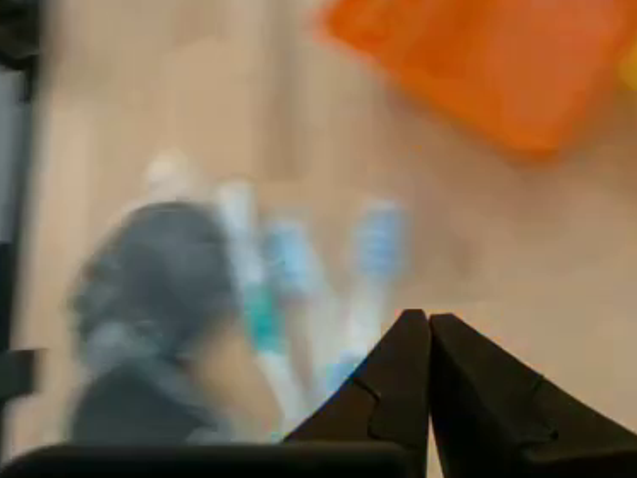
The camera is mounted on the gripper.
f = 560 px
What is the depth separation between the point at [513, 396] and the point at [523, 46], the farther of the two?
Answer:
0.176m.
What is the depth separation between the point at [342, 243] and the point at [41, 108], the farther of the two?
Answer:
0.112m.
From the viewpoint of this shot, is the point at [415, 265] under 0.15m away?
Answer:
No.
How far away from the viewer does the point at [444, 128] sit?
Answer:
0.252m.
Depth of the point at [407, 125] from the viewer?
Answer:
0.261m.
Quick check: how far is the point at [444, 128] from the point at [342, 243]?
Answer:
0.071m.
